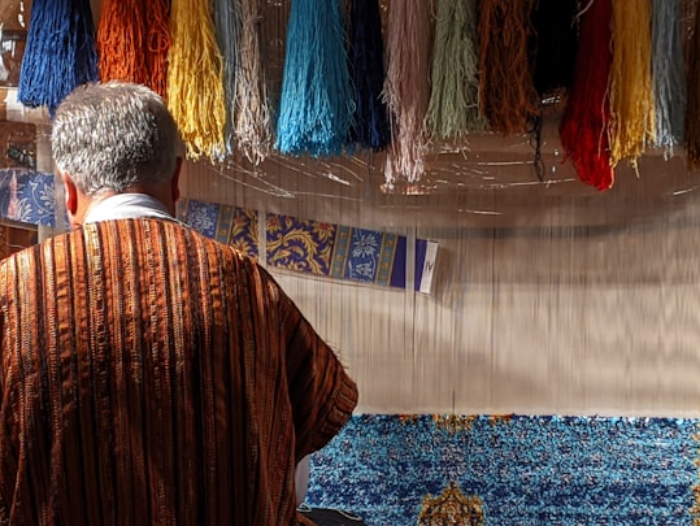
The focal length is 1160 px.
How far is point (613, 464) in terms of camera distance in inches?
105

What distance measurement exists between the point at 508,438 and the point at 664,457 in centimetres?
37

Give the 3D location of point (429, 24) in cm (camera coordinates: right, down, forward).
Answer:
(18, -53, 258)

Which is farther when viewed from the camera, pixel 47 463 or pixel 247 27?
pixel 247 27

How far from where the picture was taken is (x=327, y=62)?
2.51m

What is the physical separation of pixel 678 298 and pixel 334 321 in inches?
31.5

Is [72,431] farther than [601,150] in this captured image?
No

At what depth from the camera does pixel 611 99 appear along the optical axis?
251 centimetres

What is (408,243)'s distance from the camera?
267 centimetres

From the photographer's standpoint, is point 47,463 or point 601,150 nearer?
point 47,463

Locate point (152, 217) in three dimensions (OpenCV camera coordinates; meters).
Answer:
(-0.29, -0.07, 1.73)

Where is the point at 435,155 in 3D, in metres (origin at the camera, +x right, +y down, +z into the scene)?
(0.20, -0.24, 2.65)

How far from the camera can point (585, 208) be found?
2697 millimetres

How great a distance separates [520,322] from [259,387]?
1.10 metres

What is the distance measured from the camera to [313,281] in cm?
266

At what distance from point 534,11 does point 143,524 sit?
1.49 metres

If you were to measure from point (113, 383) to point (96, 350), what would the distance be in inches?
2.1

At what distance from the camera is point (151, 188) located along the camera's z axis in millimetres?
1773

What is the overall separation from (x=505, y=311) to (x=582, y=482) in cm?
44

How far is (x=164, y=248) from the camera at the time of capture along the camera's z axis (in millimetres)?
1684

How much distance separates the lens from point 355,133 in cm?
254
